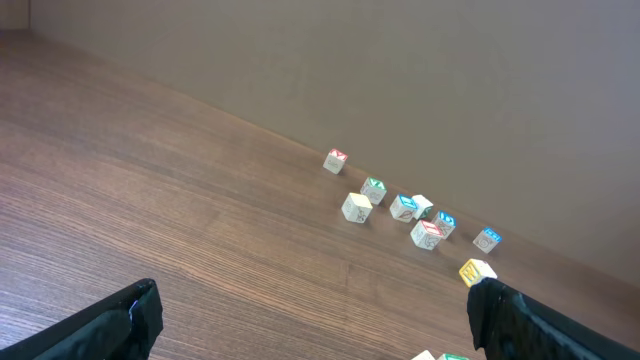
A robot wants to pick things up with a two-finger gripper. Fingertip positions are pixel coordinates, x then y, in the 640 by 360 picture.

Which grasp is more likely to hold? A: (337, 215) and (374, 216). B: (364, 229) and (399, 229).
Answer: A

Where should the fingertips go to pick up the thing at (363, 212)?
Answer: [[331, 206], [373, 217]]

